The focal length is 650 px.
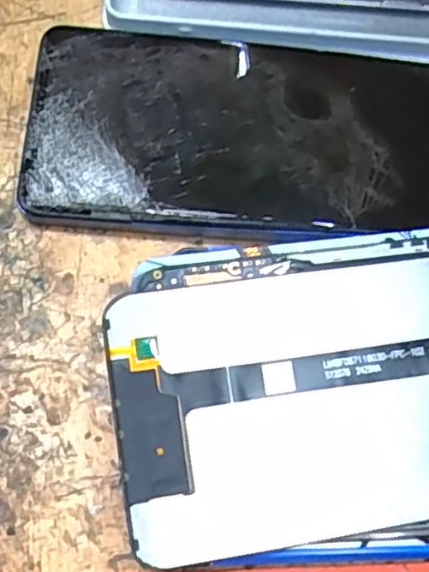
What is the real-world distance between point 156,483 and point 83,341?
0.189 ft

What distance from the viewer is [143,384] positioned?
171mm

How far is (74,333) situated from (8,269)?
0.032m

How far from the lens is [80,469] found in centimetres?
19.2

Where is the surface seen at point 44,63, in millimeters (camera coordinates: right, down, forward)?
(-58, -76, 224)

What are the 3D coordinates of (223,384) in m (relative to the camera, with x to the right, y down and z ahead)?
(0.003, 0.027, 0.174)

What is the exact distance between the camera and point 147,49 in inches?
9.09

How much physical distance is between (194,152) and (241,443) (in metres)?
0.097

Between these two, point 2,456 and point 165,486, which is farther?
point 2,456

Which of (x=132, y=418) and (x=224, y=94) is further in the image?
(x=224, y=94)

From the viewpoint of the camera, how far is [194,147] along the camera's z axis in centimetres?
21.6

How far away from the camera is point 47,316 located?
0.680 ft

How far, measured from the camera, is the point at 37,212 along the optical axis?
212mm

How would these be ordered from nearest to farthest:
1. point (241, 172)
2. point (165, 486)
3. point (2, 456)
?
point (165, 486), point (2, 456), point (241, 172)

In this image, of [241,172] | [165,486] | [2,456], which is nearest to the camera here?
[165,486]

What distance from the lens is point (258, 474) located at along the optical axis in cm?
17.3

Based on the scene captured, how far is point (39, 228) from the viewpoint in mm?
216

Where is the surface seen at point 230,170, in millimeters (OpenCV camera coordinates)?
(5, -38, 215)

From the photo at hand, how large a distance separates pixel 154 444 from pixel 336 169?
11.1cm

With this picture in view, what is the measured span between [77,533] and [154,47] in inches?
6.43

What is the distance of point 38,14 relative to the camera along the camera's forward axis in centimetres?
24.7

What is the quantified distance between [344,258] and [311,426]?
50 mm
